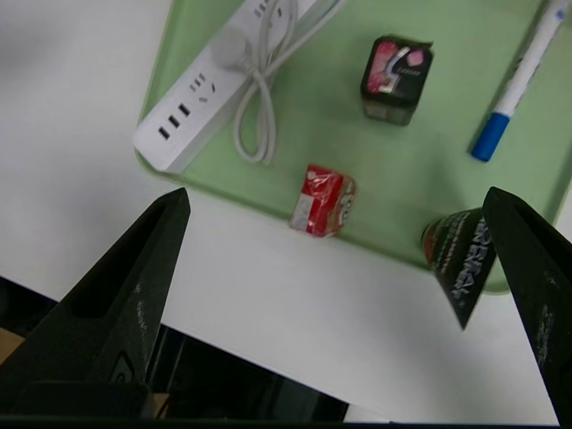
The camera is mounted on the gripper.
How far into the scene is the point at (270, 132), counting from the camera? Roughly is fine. about 0.34 m
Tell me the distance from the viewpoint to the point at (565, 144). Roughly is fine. about 0.31 m
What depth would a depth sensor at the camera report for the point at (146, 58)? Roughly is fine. about 0.40 m
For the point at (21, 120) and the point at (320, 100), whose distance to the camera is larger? the point at (21, 120)
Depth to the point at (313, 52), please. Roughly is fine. about 0.36 m
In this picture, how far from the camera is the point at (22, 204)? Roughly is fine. about 0.43 m
